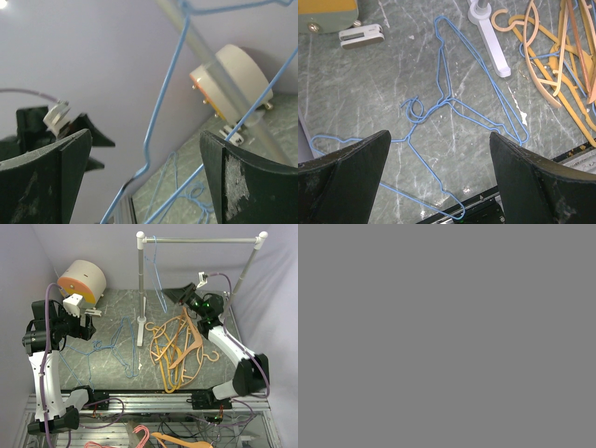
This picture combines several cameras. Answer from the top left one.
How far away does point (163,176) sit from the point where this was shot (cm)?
It's roughly 77.5 centimetres from the lens.
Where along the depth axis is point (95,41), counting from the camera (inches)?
Approximately 28.1 inches.
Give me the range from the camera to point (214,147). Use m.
I'd estimate 0.114 metres.
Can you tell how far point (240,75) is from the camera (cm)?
Approximately 54.7 centimetres.
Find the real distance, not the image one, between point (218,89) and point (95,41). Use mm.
About 498 millimetres apart.
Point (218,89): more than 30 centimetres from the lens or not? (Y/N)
Y.
